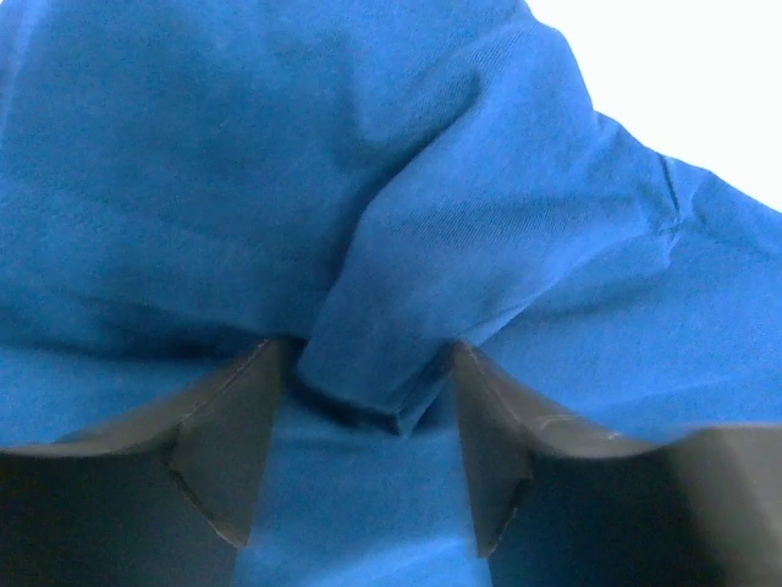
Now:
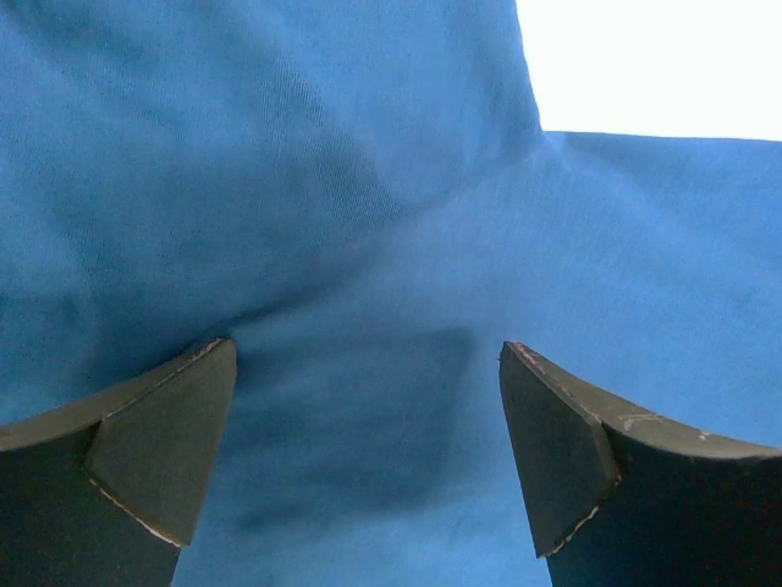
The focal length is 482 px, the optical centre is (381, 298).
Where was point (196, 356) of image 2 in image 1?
on the gripper
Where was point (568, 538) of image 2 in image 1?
on the gripper
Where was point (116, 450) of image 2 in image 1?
on the gripper
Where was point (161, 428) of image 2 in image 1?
on the gripper
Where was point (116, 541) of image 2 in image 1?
on the gripper
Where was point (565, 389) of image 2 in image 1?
on the gripper
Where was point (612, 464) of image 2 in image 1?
on the gripper
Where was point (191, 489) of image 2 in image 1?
on the gripper
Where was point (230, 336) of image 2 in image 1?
moved
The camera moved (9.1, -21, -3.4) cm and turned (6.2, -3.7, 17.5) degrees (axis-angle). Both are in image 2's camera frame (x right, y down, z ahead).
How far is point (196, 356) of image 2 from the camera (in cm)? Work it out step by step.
Same point in image 1: it moves with the camera, so can't triangulate
Depth by eye: about 12.6 cm
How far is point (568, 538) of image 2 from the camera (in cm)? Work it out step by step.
Same point in image 1: it moves with the camera, so can't triangulate
Depth by eye: about 9.4 cm
